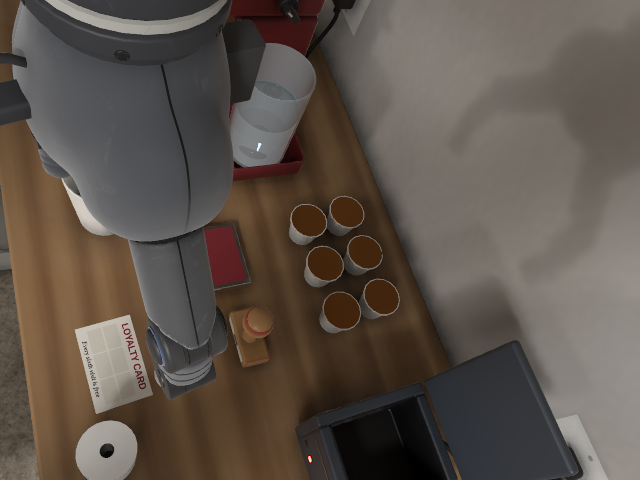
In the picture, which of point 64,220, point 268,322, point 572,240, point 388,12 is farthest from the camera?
point 388,12

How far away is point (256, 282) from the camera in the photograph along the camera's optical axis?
0.650 metres

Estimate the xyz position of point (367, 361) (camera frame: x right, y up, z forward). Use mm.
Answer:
(56, -142, 648)

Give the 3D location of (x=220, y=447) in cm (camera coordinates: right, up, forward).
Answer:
(-10.1, -21.0, 55.9)

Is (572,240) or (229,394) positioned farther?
(229,394)

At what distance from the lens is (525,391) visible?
45.4cm

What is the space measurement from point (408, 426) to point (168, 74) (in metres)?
0.502

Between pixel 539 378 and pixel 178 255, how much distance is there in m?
0.456

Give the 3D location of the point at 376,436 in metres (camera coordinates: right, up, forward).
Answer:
(0.060, -0.210, 0.591)

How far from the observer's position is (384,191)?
2.500 ft

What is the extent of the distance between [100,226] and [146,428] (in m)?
0.216

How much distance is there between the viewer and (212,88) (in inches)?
6.92

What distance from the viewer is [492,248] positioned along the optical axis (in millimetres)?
583

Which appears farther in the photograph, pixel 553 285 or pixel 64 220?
pixel 64 220

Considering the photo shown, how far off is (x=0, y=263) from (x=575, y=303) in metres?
1.373

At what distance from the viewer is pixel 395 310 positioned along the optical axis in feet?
2.126

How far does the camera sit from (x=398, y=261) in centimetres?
72.4

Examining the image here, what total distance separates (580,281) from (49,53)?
459mm

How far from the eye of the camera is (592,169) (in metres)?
0.457

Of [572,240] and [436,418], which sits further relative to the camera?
[436,418]

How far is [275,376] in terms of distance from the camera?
1.994 feet

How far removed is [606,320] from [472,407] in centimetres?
13.8

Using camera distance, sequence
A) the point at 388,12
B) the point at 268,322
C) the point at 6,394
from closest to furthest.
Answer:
the point at 268,322 < the point at 388,12 < the point at 6,394
